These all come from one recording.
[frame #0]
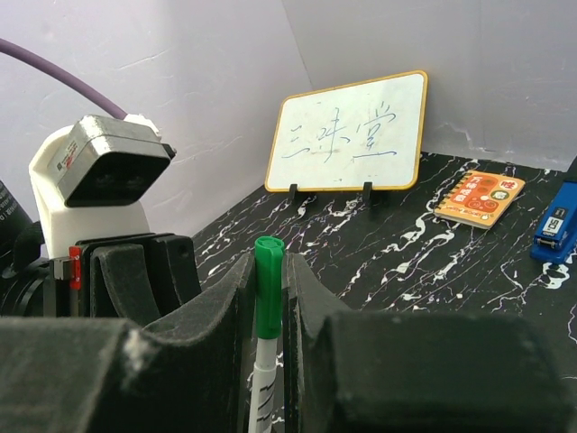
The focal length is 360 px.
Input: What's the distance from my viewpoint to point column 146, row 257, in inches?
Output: 7.5 in
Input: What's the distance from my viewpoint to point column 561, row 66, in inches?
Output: 17.2 in
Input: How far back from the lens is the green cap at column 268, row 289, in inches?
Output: 5.6 in
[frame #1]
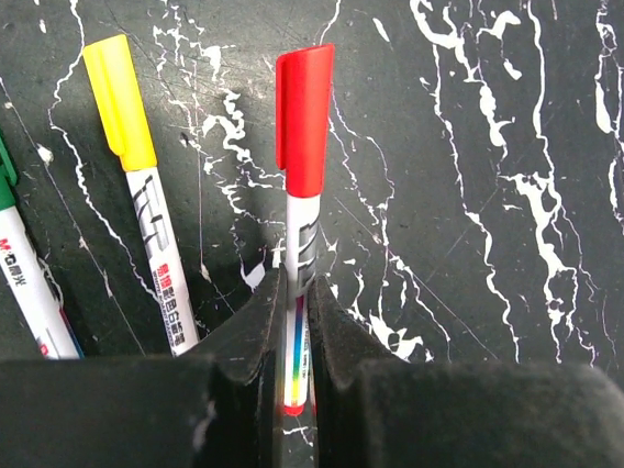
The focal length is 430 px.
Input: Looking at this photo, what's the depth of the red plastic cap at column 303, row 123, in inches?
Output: 4.4 in
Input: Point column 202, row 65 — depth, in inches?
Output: 5.7 in
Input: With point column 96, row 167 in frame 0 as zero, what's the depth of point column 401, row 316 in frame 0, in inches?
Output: -4.7 in
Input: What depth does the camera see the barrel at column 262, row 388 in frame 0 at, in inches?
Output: 5.8 in
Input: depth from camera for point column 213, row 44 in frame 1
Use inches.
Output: 5.7 in
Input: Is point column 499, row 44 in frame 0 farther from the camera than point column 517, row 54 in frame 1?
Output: Yes
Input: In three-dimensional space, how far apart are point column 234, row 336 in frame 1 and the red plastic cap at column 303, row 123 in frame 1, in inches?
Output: 2.2 in
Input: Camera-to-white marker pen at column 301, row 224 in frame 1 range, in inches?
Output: 4.9 in
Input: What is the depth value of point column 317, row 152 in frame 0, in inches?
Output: 25.9 in
